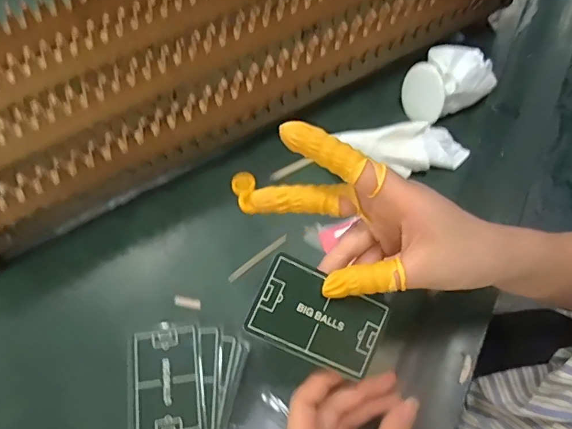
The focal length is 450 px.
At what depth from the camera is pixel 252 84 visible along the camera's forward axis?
388 millimetres

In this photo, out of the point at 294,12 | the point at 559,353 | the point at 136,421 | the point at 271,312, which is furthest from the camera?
the point at 294,12

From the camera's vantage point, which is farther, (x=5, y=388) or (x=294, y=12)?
(x=294, y=12)

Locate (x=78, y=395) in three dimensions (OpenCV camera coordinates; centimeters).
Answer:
(-16.7, 14.7, 35.8)

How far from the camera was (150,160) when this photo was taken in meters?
0.392

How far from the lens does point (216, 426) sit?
1.069 ft

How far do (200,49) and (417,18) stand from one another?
0.195 meters

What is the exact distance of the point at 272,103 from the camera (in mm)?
411

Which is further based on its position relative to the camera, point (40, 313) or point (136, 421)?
point (40, 313)

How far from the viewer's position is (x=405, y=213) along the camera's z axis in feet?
0.844

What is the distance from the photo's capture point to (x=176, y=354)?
0.352 metres

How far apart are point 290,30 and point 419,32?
121 mm

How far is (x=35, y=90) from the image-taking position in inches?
16.57

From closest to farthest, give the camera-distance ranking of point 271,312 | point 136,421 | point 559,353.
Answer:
point 271,312
point 136,421
point 559,353

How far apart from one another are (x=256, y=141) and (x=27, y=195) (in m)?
0.193

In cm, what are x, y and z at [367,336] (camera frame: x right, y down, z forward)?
(5.3, 7.9, 27.8)

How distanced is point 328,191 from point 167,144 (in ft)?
0.550

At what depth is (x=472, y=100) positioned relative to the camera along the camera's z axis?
1.397 feet

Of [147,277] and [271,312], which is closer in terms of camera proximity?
[271,312]

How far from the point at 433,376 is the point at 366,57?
0.295 metres

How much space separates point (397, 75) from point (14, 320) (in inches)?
16.50

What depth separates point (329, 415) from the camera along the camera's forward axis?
0.277 metres

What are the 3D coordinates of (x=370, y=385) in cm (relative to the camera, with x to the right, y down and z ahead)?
(5.8, 11.7, 28.9)
